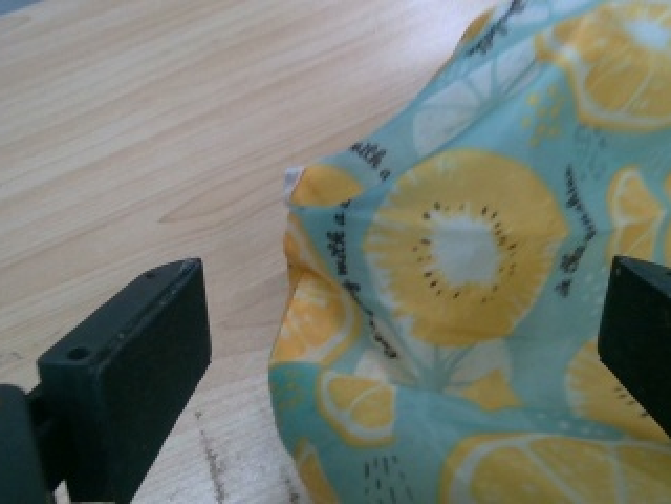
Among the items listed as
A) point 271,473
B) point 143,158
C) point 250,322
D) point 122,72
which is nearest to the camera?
point 271,473

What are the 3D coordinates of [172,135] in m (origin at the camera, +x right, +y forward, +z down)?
(-0.075, 0.213, -0.054)

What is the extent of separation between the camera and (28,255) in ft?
0.63

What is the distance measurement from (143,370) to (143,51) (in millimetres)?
221

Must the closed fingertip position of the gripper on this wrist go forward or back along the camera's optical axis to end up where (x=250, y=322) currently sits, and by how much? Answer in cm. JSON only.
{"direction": "forward", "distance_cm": 5.4}

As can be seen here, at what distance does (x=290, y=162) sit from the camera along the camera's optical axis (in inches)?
7.81

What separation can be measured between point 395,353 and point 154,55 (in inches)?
7.90

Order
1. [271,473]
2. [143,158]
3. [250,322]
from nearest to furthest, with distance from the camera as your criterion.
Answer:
1. [271,473]
2. [250,322]
3. [143,158]

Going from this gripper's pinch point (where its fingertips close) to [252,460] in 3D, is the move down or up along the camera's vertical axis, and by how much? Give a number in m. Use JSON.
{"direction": "down", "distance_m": 0.059}

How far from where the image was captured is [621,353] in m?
0.09

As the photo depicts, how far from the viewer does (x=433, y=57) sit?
218 millimetres

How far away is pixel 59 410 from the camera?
2.46 inches

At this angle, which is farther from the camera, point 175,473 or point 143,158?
point 143,158

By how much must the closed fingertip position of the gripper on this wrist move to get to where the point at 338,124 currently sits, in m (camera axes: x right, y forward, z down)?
(-0.013, 0.092, -0.065)

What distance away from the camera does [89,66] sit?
24.2 centimetres

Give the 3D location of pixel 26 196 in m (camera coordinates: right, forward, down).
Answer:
(-0.136, 0.206, -0.025)

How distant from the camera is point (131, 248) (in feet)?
0.61

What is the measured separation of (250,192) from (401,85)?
0.09m

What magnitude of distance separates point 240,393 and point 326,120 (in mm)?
123

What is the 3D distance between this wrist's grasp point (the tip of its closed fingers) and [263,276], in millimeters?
75

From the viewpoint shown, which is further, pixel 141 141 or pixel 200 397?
pixel 141 141

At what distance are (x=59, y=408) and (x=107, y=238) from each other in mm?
142

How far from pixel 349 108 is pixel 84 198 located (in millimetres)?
123

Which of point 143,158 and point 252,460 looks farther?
point 143,158

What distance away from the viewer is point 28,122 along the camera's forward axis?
0.23 metres

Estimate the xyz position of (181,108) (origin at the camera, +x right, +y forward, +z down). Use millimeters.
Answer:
(-73, 221, -69)

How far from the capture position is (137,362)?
7.2cm
